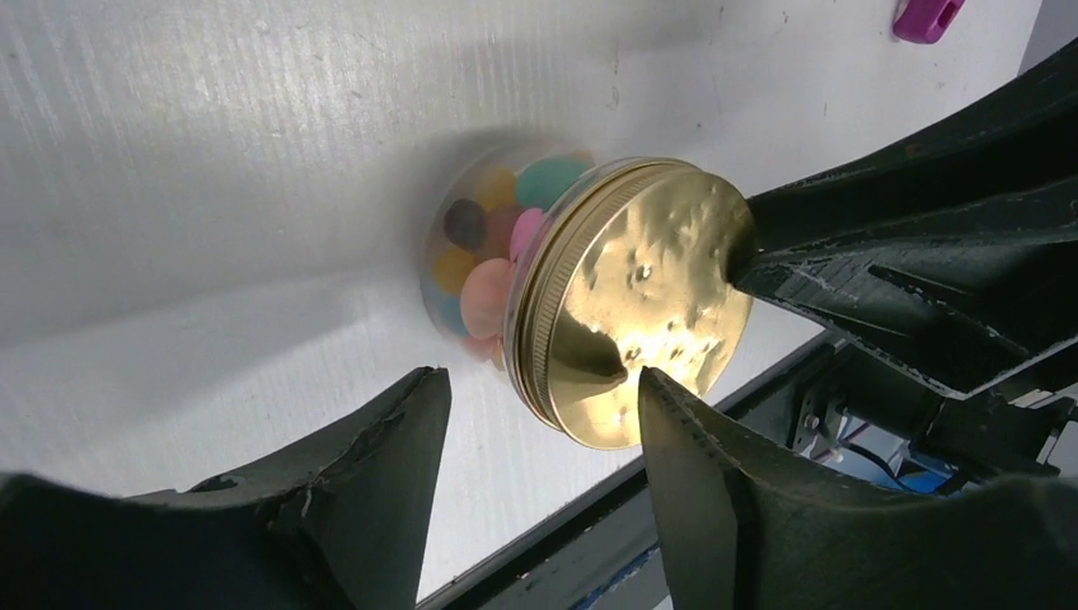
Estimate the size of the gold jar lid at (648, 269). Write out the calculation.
Actual size ≈ 7.6 cm
Edge pixels: (575, 439), (693, 166)
Size in pixels = √((693 − 575)² + (439 − 166)²) = 297 px
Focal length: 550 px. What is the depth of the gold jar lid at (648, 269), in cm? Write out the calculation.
Depth = focal length × actual size ÷ size in pixels = 550 × 7.6 ÷ 297 = 14.1 cm
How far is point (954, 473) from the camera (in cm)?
41.5
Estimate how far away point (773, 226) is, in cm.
16.6
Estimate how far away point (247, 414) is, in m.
0.152
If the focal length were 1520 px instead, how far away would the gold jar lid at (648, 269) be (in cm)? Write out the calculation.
Depth = focal length × actual size ÷ size in pixels = 1520 × 7.6 ÷ 297 = 38.9 cm
